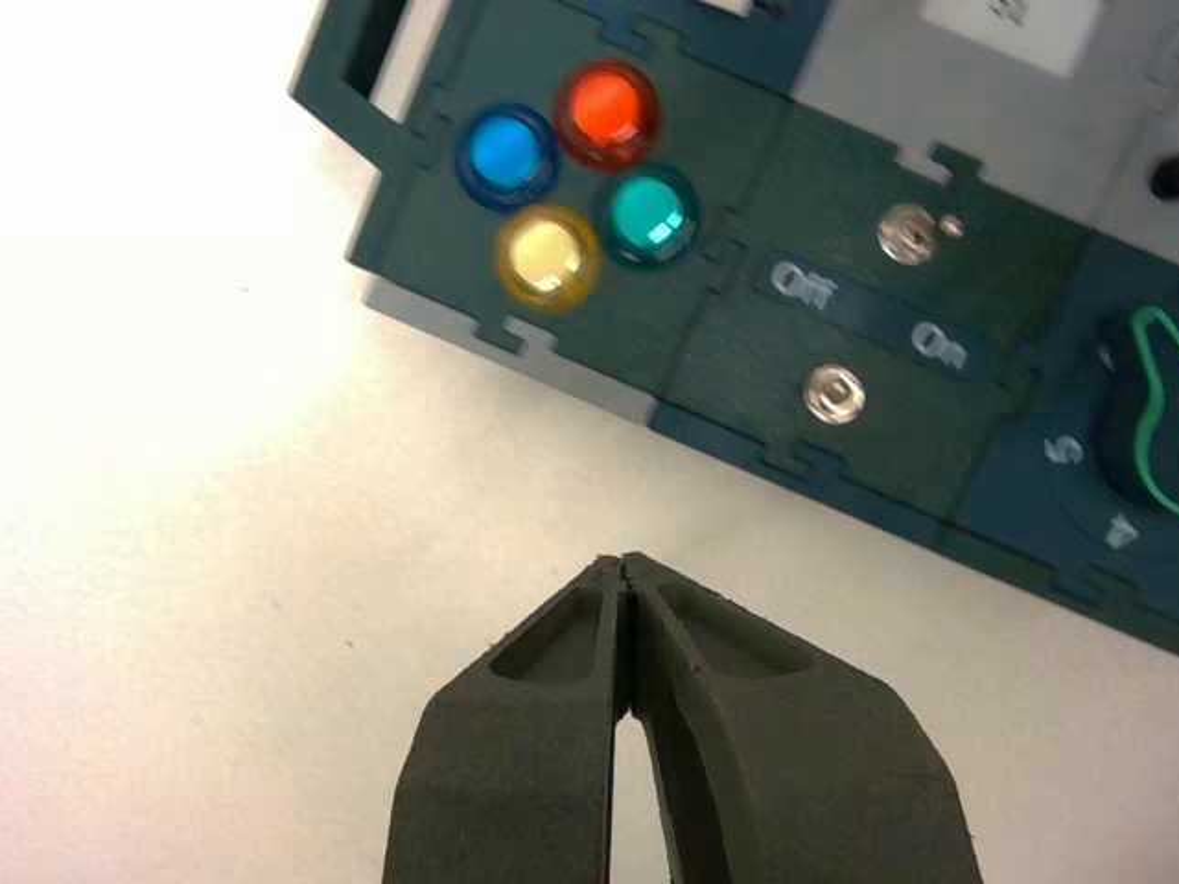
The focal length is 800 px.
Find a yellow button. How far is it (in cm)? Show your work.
Location: (548, 249)
Edges: (548, 207), (548, 310)
Size in the image = 310 - 207 = 103 px
Actual size ≈ 3.2 cm
Distance from the camera = focal length × actual size / size in the image = 800 × 3.2 / 103 = 24.9 cm
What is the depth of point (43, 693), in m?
0.372
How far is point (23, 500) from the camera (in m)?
0.363
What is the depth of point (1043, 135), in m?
0.240
